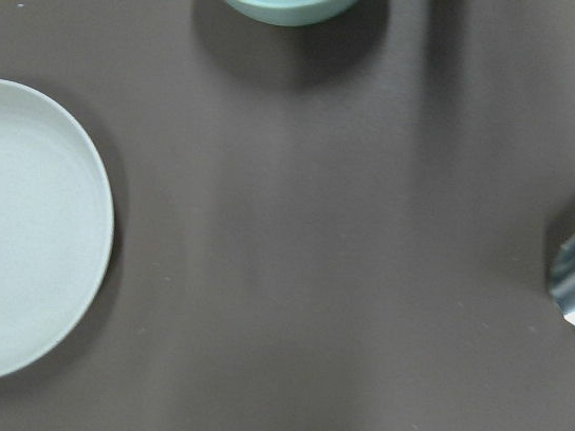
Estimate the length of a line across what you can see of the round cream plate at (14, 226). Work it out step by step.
Actual size ≈ 18.7 cm
Edge pixels: (26, 86), (26, 366)
Size in pixels = 366 - 86 = 280 px
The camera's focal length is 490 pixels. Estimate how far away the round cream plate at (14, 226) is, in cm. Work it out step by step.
Distance from the camera = focal length × actual size / size in pixels = 490 × 18.7 / 280 = 32.7 cm
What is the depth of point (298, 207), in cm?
31.9
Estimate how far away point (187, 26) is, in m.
0.340
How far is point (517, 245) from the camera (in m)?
0.300
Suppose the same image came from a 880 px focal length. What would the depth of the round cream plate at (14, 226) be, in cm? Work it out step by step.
Distance from the camera = focal length × actual size / size in pixels = 880 × 18.7 / 280 = 58.8 cm
